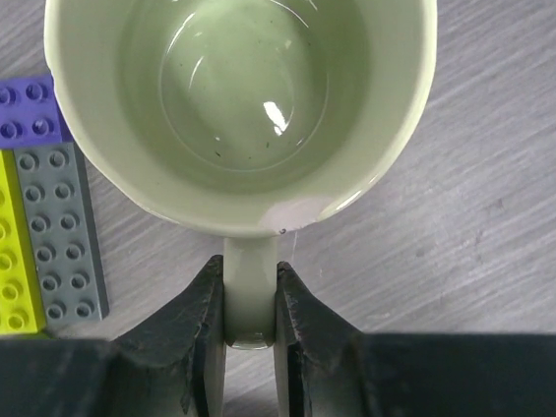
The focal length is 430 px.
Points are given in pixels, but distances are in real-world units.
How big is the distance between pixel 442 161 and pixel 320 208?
12.4cm

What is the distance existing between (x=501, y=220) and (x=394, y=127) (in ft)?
0.454

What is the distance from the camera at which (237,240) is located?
0.124 m

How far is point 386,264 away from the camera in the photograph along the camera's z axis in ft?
0.739

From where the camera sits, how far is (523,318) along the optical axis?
229 millimetres

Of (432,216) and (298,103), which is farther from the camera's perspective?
(432,216)

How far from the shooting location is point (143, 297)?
230mm

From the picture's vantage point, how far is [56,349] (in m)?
0.034

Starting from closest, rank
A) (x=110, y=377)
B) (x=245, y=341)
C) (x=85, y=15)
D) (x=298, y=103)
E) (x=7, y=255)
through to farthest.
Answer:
(x=110, y=377), (x=85, y=15), (x=245, y=341), (x=298, y=103), (x=7, y=255)

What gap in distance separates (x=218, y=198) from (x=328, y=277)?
0.378ft

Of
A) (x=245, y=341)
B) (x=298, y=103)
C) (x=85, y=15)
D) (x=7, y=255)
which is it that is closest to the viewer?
(x=85, y=15)

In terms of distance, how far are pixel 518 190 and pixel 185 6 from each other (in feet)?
0.589

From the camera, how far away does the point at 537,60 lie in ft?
0.682

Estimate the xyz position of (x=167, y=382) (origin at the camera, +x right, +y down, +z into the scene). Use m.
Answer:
(-0.016, 0.025, 0.060)

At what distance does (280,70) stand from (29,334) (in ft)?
0.620

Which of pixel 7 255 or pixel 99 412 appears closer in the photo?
pixel 99 412

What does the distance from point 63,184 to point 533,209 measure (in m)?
0.237

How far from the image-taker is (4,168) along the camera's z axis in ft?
0.660

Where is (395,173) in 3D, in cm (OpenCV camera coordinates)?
(5.9, -1.8, 21.7)

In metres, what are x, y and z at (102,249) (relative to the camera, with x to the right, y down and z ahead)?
(-0.095, 0.022, 0.226)

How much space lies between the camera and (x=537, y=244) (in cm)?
22.2

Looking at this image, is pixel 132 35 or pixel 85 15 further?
pixel 132 35

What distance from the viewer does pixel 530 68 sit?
209 millimetres
